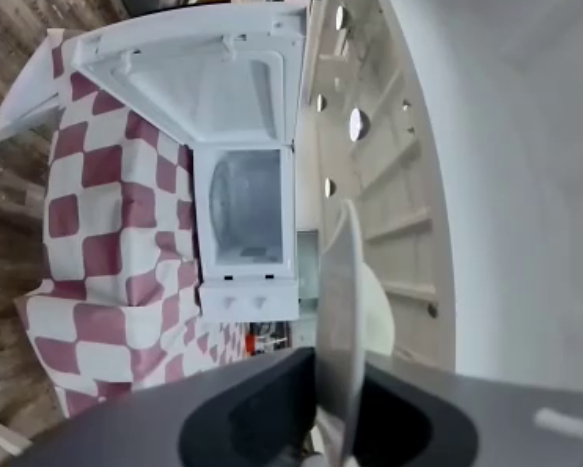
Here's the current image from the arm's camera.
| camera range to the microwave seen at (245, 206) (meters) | 0.598 |
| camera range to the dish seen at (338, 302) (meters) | 0.095 |
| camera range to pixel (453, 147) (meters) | 1.599 |
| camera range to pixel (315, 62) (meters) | 4.856 |
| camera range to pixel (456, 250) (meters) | 1.495 |
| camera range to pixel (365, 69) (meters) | 4.382 |
